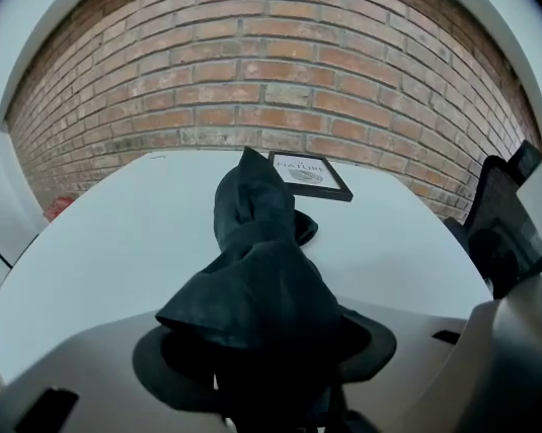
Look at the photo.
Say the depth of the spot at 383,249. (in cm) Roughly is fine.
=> Approx. 16 centimeters
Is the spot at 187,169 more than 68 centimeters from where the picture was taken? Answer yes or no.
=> No
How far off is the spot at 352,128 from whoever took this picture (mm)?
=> Approx. 357 millimeters
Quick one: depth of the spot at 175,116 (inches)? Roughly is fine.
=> Approx. 14 inches
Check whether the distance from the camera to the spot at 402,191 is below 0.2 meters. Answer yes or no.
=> No
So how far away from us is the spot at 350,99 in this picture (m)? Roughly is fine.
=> Approx. 0.31 meters
